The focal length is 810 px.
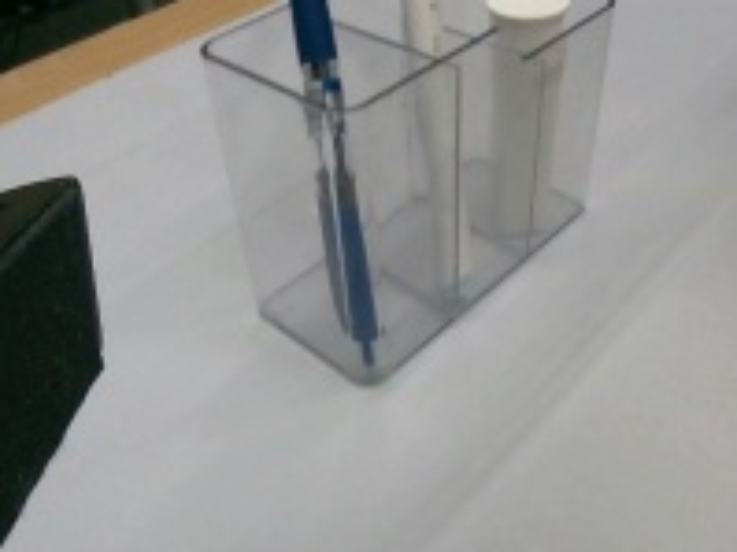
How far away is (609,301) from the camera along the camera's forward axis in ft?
0.923

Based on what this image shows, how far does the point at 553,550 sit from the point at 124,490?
0.124 meters

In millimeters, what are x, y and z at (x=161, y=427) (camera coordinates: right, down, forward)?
(-66, 48, 256)

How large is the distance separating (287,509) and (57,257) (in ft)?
0.519

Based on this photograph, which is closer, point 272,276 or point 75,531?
point 75,531

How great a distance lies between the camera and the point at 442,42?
0.869 feet

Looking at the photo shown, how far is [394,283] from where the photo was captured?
242mm

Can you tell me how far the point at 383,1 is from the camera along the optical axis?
269 millimetres

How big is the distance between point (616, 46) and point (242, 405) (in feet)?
0.937

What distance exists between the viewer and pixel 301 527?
0.225 metres

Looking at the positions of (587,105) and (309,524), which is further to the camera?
(587,105)

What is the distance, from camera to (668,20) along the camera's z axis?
17.30 inches

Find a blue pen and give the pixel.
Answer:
[327, 109]

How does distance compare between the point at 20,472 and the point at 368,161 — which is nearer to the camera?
the point at 20,472

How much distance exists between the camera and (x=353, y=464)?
24.0 cm

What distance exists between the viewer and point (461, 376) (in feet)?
0.859

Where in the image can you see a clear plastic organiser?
(409, 164)

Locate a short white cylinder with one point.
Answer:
(520, 109)

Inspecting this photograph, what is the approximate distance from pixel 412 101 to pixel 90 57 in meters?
0.363

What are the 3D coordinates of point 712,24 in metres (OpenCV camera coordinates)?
(0.186, -0.136, 0.430)
